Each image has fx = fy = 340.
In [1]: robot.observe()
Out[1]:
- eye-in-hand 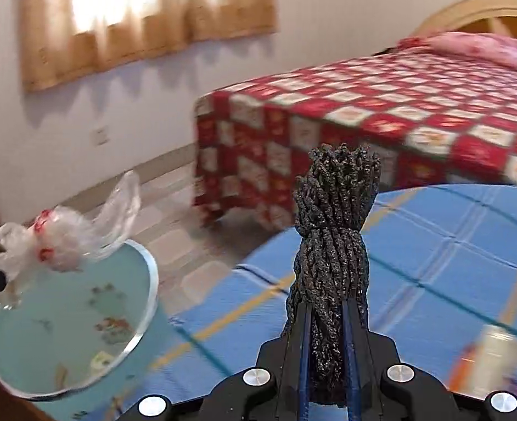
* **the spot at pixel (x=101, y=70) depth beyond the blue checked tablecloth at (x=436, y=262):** 116.6 centimetres
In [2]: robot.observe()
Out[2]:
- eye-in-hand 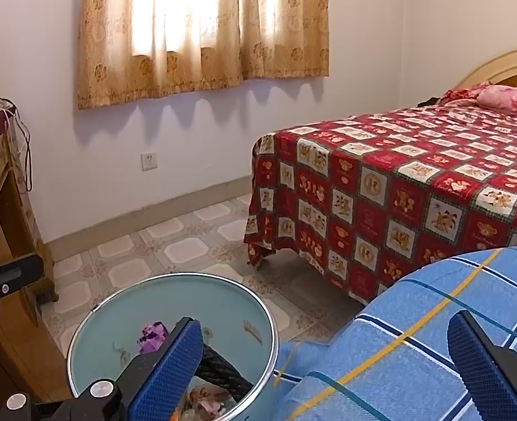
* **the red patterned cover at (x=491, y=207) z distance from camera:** 53.8 centimetres
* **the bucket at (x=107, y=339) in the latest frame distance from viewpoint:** 35.7 centimetres
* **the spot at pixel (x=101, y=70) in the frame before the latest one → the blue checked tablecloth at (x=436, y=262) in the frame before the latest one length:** 166.9 centimetres
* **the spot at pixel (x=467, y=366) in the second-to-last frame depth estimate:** 17.8 centimetres
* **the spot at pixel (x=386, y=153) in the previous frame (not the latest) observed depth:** 62.0 centimetres
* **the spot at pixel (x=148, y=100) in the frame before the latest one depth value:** 176.8 centimetres
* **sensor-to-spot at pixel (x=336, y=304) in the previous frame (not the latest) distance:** 12.1 centimetres
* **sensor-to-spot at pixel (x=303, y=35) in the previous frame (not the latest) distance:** 227.5 centimetres
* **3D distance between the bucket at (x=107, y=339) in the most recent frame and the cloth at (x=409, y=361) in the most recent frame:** 33.0 centimetres
